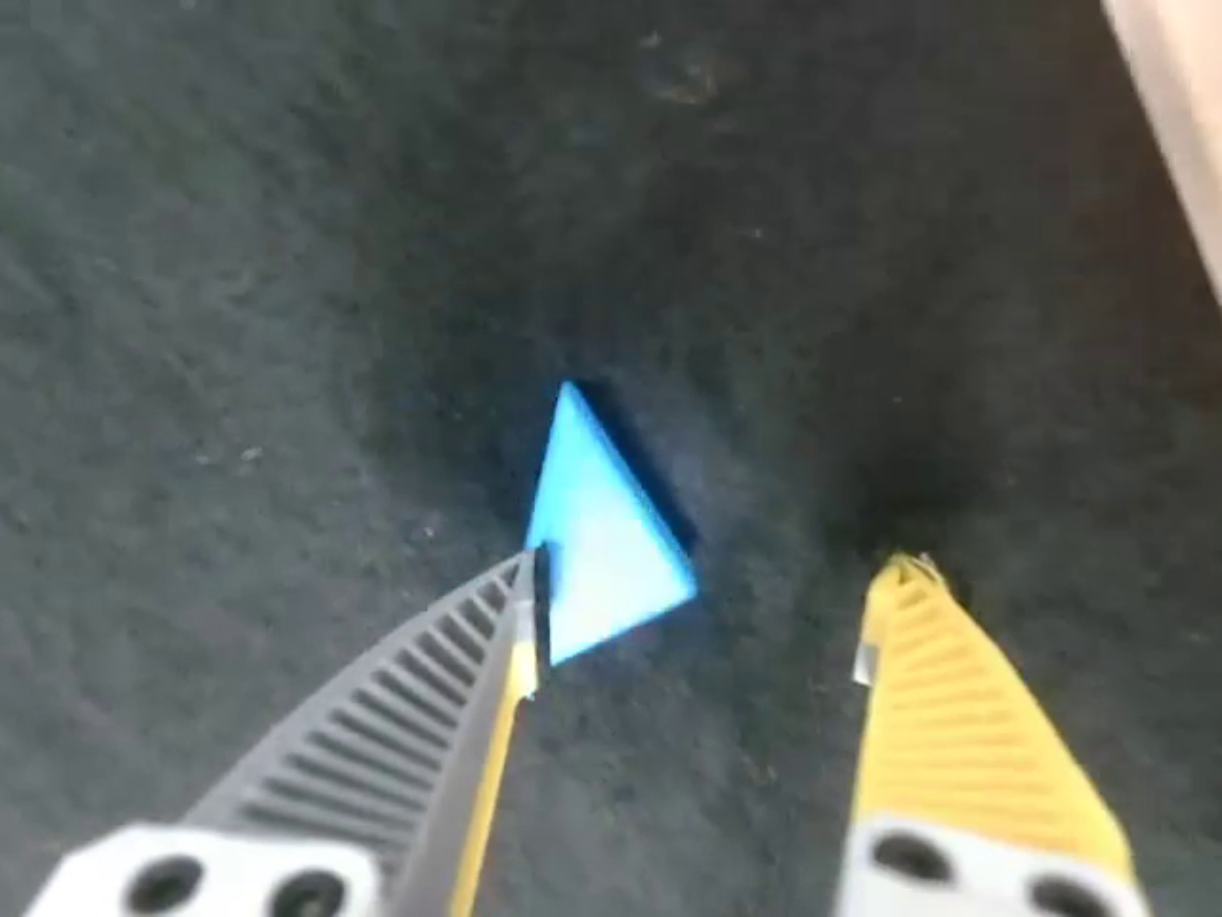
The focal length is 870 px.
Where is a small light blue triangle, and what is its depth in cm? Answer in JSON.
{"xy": [602, 526], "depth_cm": 12.0}
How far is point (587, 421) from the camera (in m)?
0.116
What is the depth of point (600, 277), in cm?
11.1
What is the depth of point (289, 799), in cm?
8.2
